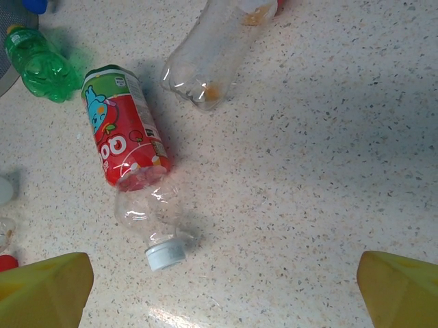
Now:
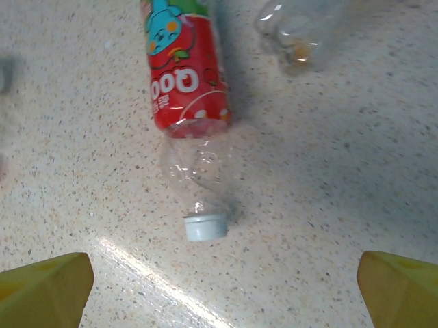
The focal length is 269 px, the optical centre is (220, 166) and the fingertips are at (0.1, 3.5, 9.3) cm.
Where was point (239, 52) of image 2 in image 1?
[170, 107]
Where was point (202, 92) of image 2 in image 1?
[130, 150]
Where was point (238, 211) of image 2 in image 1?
[199, 235]
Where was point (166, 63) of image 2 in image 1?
[102, 137]
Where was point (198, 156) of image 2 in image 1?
[157, 199]
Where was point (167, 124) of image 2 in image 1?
[114, 181]
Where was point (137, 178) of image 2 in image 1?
[118, 233]
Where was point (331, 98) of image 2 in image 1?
[245, 117]
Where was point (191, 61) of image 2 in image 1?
[118, 129]
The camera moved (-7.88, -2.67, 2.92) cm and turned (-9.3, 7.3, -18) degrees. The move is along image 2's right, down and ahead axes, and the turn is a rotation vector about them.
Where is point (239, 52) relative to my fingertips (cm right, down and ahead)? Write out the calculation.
In image 1: (170, 107)
Lens distortion: small
Corrected for the turn = (170, 107) rotated by (9.3, -7.3, 18) degrees = (160, 38)
Disparity in x = 160 - 239 = -79 px
Pixels from centre = 160 - 220 = -60 px
Depth = (focal length * move right - pixels from centre * move ahead) / disparity = (269 * (-7.88) - (-60) * 2.92) / (-79) = (-2119.72 - (-175.2)) / (-79) = -1944.52 / (-79) = 24.6 cm
Right of the camera ≈ 1.8 cm
Down from the camera ≈ -10.6 cm
Offset = (right, down, depth) - fingertips = (1.8, -10.6, 24.6) - (0.1, 3.5, 9.3) = (1.7, -14.1, 15.3) cm
If I closed now, would that point be between the fingertips? no
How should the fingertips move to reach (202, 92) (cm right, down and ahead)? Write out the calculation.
In image 1: (130, 150)
Lens distortion: small
Corrected for the turn = (130, 150) rotated by (9.3, -7.3, 18) degrees = (104, 69)
Disparity in x = 104 - 202 = -98 px
Pixels from centre = 104 - 220 = -116 px
Depth = (focal length * move right - pixels from centre * move ahead) / disparity = (269 * (-7.88) - (-116) * 2.92) / (-98) = (-2119.72 - (-338.72)) / (-98) = -1781 / (-98) = 18.2 cm
Right of the camera = (x - centre x) * depth / focal length = (202 - 220) * 18.2 / 269 = -1.2 cm
Down from the camera = (y - centre y) * depth / focal length = (92 - 166) * 18.2 / 269 = -5.0 cm
Offset = (right, down, depth) - fingertips = (-1.2, -5.0, 18.2) - (0.1, 3.5, 9.3) = (-1.3, -8.5, 8.9) cm
If I closed now, would that point be between the fingertips? no
